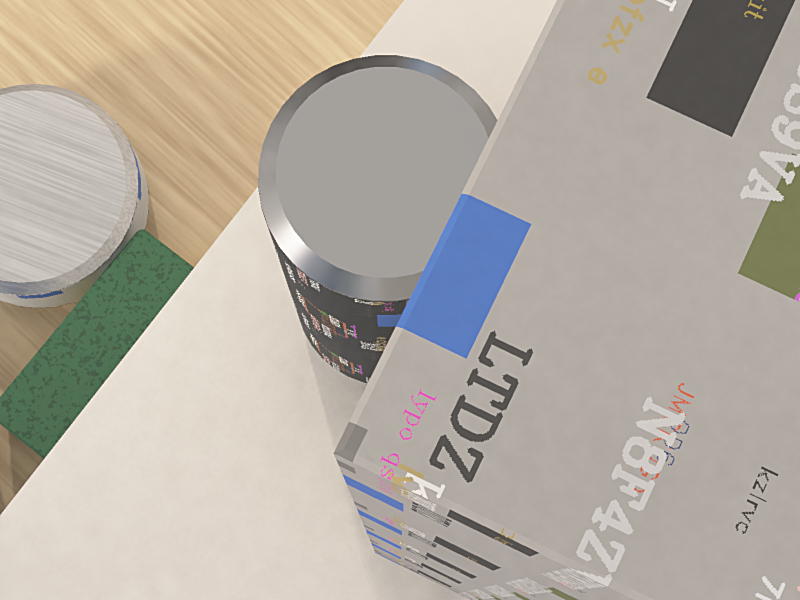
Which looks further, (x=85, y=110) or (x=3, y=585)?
(x=85, y=110)

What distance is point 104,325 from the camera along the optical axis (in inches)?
23.87

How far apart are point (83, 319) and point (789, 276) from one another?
47.7 cm

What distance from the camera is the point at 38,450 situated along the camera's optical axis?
59.7cm

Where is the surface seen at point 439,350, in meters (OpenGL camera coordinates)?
(0.004, -0.005, -0.157)

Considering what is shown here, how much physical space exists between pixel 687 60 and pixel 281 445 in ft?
0.982

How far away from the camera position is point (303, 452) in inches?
17.60

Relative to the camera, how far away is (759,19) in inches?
6.43

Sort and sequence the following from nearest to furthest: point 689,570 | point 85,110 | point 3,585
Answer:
point 689,570 → point 3,585 → point 85,110

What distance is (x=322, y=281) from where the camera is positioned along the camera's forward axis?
0.323m

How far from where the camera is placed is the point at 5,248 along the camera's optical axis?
1.988 ft

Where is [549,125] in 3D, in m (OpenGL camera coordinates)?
(0.015, 0.018, -0.161)

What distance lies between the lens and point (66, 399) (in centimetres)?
60.1

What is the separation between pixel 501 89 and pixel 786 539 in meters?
0.326

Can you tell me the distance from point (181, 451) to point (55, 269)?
0.181 metres

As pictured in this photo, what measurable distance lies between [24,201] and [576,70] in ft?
1.563

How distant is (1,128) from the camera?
2.018 ft

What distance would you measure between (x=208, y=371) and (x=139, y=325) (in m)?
0.162

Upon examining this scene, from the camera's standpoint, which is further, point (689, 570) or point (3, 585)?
point (3, 585)

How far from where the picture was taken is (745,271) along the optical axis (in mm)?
158

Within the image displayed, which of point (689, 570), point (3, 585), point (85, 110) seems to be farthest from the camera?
point (85, 110)

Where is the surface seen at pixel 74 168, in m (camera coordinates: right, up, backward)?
(-0.126, 0.051, -0.612)

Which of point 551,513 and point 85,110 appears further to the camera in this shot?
point 85,110
